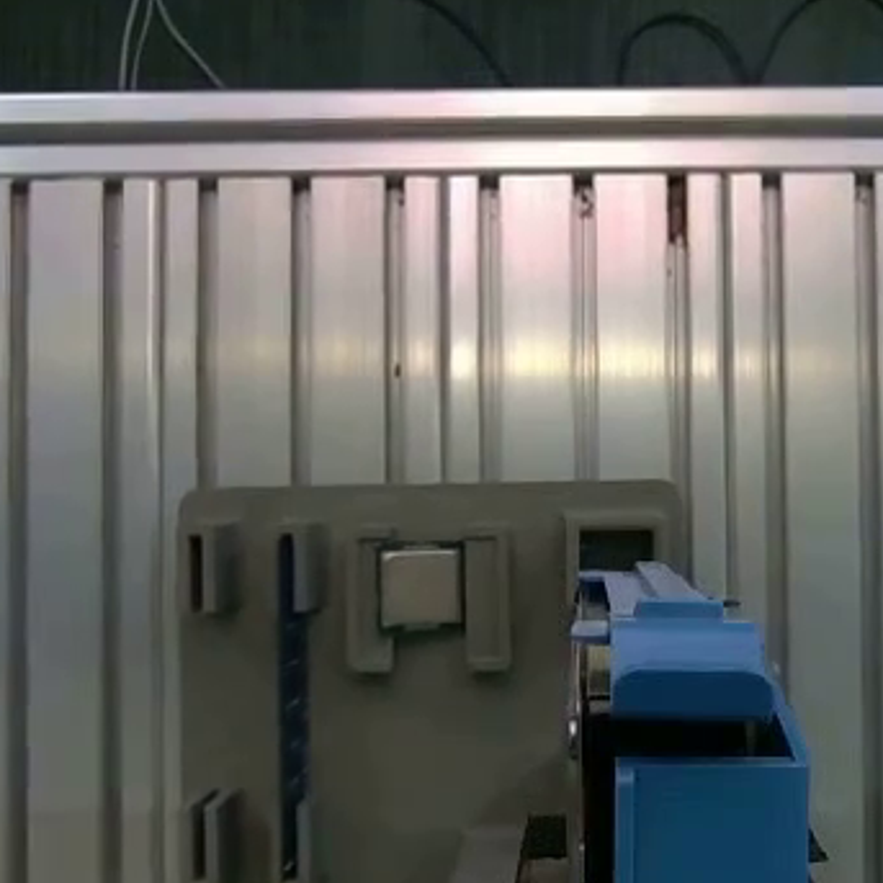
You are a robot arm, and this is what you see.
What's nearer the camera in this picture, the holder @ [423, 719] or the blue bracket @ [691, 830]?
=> the blue bracket
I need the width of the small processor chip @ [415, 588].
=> 3.3 centimeters
